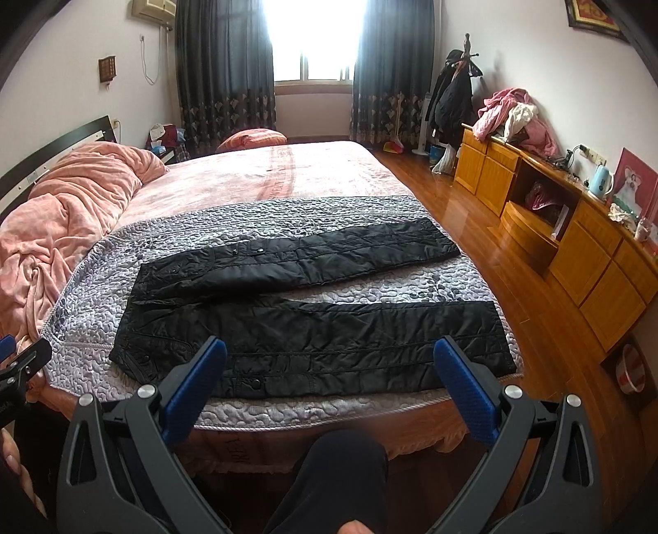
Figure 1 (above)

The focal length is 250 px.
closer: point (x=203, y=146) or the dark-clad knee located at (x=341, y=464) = dark-clad knee located at (x=341, y=464)
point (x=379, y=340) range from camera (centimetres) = 49.0
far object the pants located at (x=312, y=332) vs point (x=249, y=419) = pants located at (x=312, y=332)
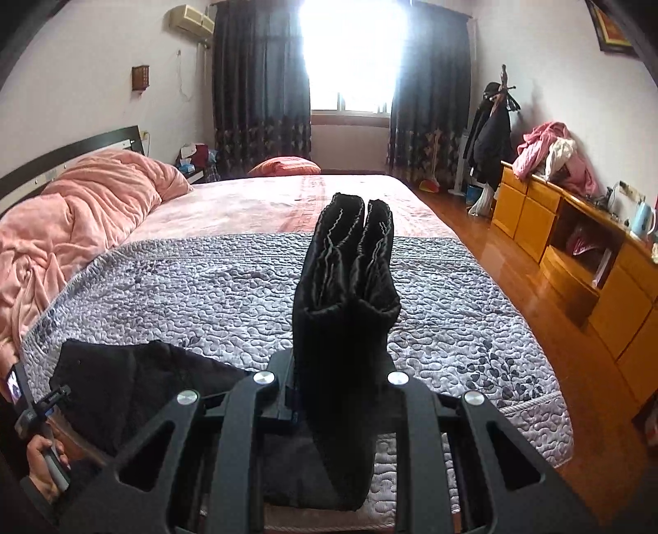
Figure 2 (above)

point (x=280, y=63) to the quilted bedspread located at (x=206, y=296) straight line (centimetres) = 319.6
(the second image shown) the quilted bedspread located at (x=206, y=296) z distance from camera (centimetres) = 56.0
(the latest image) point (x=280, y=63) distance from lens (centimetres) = 233.7
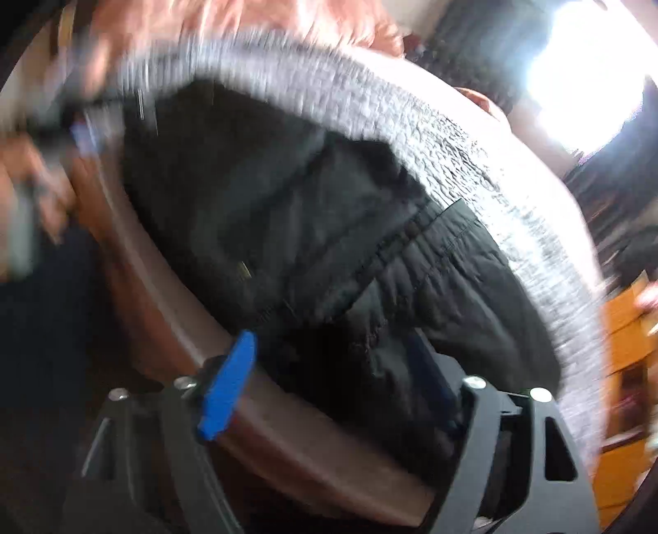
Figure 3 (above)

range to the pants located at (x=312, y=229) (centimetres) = 18.8
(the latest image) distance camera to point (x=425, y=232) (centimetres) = 21.1
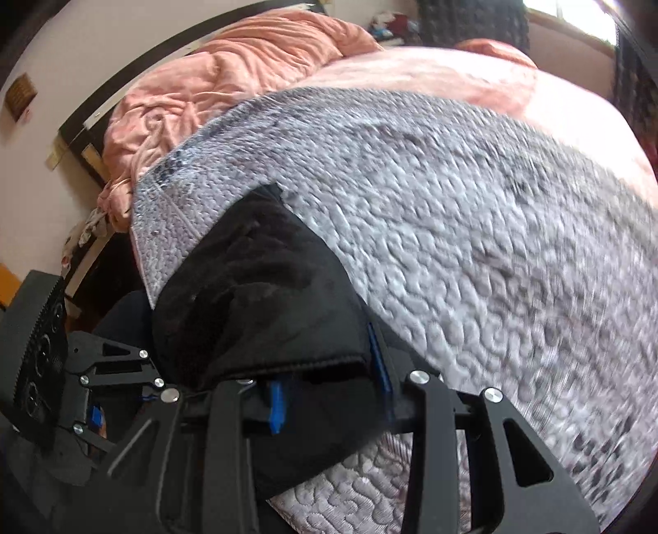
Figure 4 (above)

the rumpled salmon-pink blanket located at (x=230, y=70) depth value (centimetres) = 64.2
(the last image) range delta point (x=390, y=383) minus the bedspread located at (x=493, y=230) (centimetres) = -17.6
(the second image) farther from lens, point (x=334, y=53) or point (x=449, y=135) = point (x=449, y=135)
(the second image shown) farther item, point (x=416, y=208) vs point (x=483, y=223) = point (x=483, y=223)
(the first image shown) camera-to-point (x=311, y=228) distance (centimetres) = 78.7
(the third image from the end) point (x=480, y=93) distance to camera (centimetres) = 233.8
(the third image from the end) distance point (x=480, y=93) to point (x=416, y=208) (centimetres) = 300.9
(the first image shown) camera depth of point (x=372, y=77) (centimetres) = 260.1
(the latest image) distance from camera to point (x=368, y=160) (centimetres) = 37.9
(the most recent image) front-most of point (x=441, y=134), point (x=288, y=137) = point (x=441, y=134)
